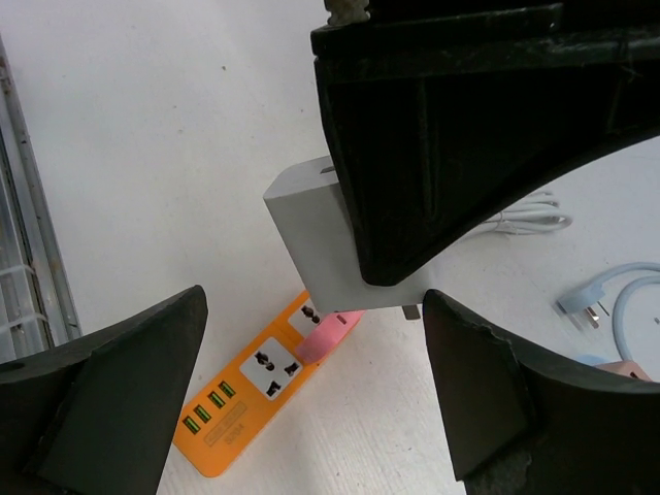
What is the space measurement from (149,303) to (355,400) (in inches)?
7.31

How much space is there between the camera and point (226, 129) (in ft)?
1.39

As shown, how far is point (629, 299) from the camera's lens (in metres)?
0.40

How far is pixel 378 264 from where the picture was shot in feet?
0.45

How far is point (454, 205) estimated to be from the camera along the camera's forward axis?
11.3cm

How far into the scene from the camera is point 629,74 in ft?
0.25

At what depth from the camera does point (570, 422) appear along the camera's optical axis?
59 millimetres

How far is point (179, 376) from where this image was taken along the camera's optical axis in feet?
0.41

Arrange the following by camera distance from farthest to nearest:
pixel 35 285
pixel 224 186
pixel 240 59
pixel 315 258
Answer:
1. pixel 240 59
2. pixel 224 186
3. pixel 35 285
4. pixel 315 258

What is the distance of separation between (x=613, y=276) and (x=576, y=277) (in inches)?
1.59

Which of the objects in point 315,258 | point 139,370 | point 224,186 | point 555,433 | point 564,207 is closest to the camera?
point 555,433

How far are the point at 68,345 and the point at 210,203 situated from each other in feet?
1.01

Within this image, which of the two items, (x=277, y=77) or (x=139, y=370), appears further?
(x=277, y=77)

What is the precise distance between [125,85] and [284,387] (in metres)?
0.36

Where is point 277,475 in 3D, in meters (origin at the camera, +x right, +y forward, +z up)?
(-0.038, 0.289, -0.160)

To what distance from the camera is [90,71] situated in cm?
43.4

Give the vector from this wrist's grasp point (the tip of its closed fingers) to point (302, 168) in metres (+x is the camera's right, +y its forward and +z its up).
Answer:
(-0.004, 0.005, 0.049)

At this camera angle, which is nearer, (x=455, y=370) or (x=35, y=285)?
(x=455, y=370)

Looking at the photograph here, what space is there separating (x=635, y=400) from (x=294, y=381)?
0.26 meters

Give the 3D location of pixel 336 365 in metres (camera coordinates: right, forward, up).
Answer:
(0.005, 0.331, -0.092)

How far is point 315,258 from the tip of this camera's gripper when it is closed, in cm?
1.5

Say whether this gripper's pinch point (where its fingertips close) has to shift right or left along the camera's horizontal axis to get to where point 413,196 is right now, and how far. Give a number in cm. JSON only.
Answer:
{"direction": "right", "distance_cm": 3.0}

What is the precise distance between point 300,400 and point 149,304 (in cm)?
14.6

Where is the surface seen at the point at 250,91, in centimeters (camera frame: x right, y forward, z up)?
(-9.1, 45.4, 18.3)

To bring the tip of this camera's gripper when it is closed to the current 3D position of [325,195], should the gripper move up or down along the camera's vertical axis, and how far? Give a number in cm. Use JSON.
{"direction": "up", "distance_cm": 3.6}

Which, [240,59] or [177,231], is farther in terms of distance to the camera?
[240,59]

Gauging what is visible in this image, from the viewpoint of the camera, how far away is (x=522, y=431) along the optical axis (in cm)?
7.4
